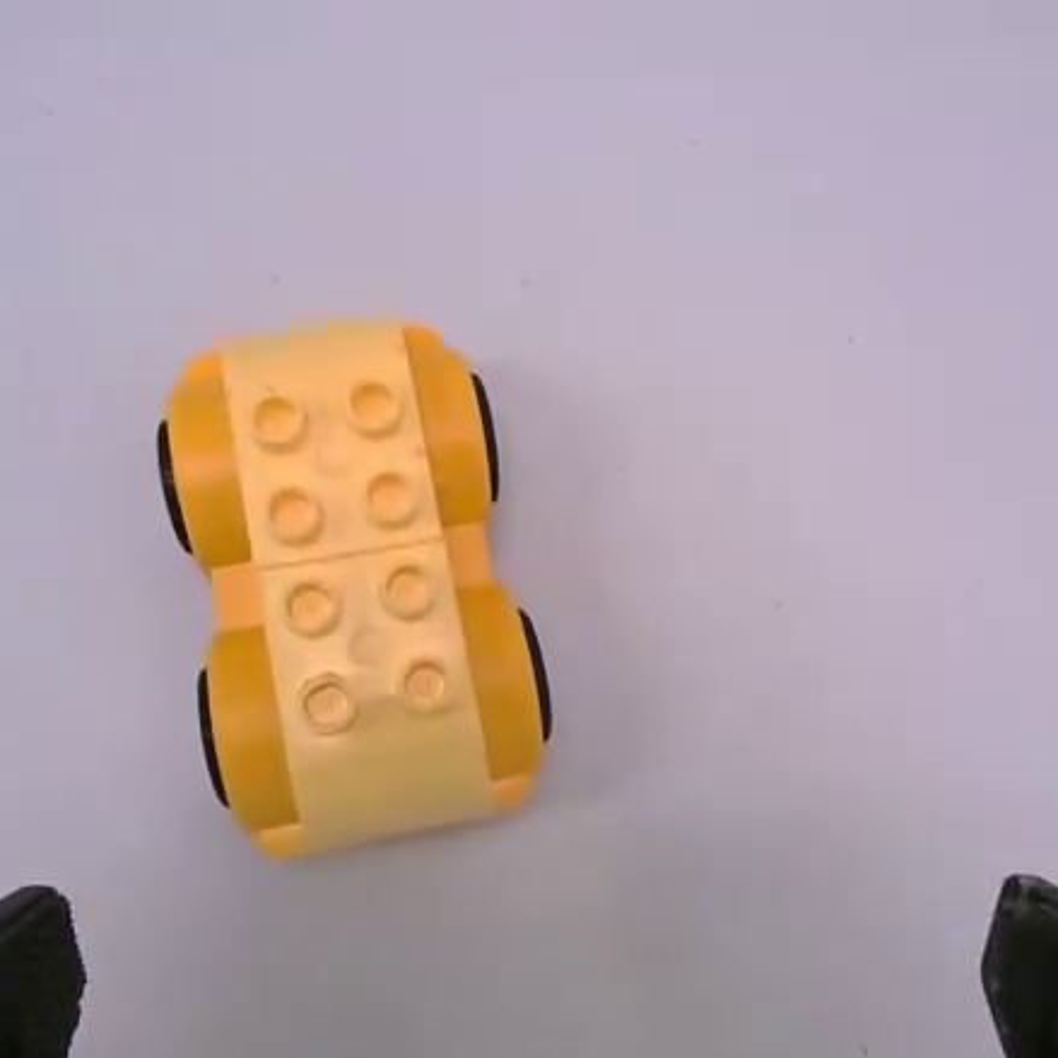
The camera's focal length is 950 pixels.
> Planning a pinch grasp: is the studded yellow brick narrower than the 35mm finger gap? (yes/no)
No.
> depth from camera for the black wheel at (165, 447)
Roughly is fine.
168mm.
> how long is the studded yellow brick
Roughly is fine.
89mm.
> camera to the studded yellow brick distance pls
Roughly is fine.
152mm.
